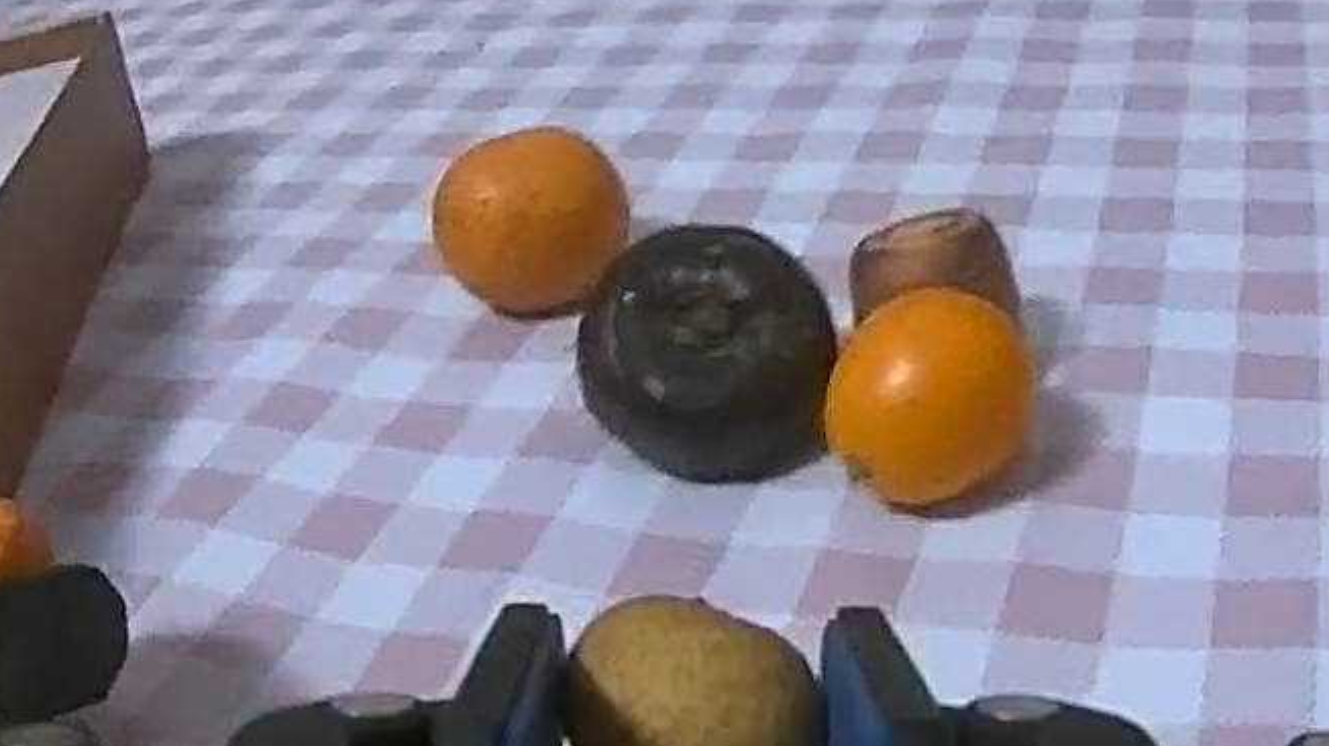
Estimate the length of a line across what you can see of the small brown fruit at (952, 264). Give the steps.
Actual size ~ 2.6 cm
Edge pixels: (850, 267), (1009, 263)
Apparent size = sqrt((1009 - 850)**2 + (267 - 263)**2) = 159 px
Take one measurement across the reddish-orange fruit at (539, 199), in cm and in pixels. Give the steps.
Actual size ~ 3.7 cm
Edge pixels: (473, 294), (583, 139)
Apparent size = sqrt((583 - 473)**2 + (294 - 139)**2) = 190 px
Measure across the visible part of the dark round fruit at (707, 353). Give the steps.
Actual size ~ 4.2 cm
Edge pixels: (707, 227), (707, 480)
Apparent size = 480 - 227 = 253 px
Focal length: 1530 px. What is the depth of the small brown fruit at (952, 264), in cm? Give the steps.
Depth = focal length * actual size / apparent size = 1530 * 2.6 / 159 = 25.0 cm
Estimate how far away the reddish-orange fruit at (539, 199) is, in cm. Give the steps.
Depth = focal length * actual size / apparent size = 1530 * 3.7 / 190 = 29.8 cm
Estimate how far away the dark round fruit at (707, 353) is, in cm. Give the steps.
Depth = focal length * actual size / apparent size = 1530 * 4.2 / 253 = 25.4 cm
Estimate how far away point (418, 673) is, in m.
0.214
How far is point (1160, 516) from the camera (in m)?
0.218
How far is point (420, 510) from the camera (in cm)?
25.0
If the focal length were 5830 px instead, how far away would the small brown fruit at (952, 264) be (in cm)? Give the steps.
Depth = focal length * actual size / apparent size = 5830 * 2.6 / 159 = 95.3 cm
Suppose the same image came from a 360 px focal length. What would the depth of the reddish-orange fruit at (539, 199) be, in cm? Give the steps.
Depth = focal length * actual size / apparent size = 360 * 3.7 / 190 = 7.0 cm
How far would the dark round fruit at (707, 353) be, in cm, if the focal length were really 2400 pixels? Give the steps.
Depth = focal length * actual size / apparent size = 2400 * 4.2 / 253 = 39.8 cm
